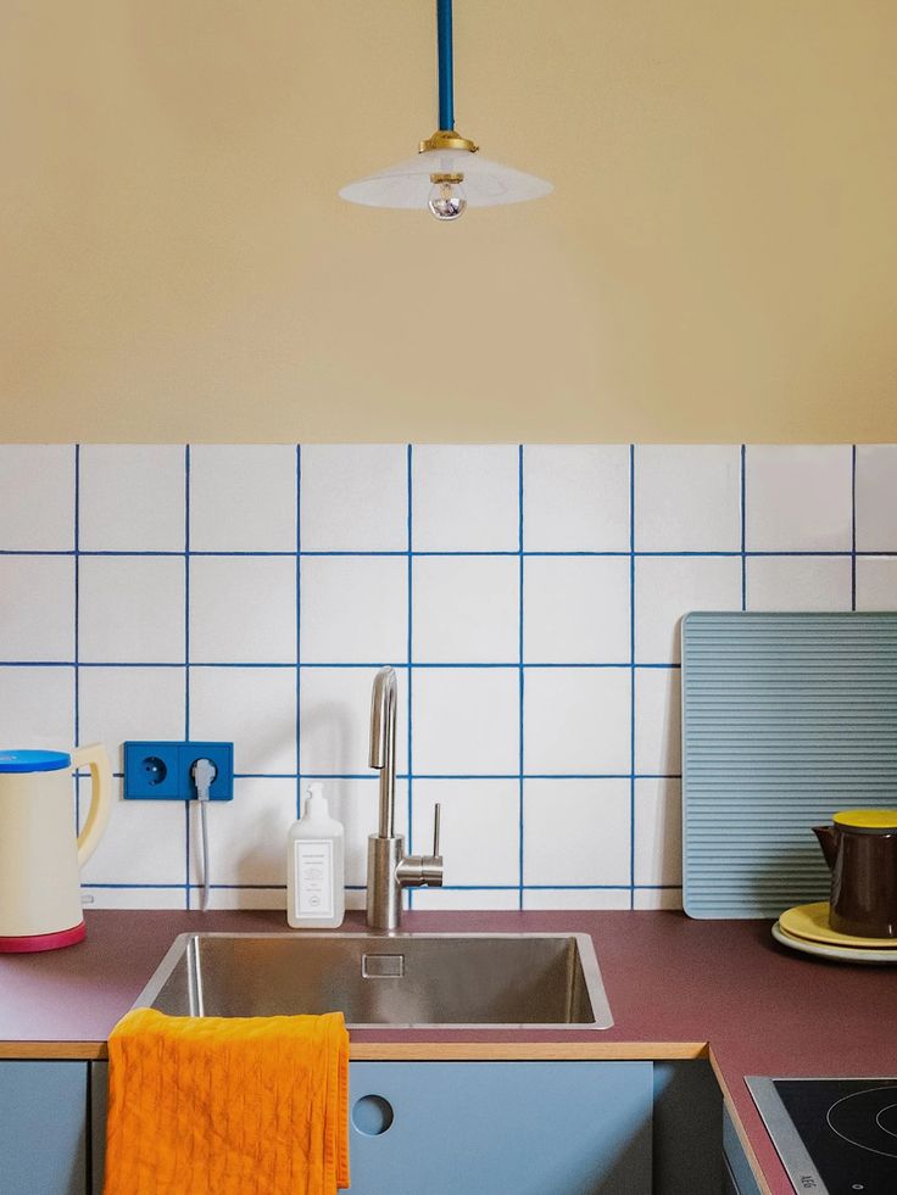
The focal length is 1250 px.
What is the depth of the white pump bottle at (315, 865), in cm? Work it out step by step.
Edges: (316, 782), (315, 930)
Real size ≈ 19.7 cm
Size in pixels = √((316 − 315)² + (930 − 782)²) = 148 px
Depth = focal length × real size ÷ size in pixels = 1250 × 19.7 ÷ 148 = 166.4 cm
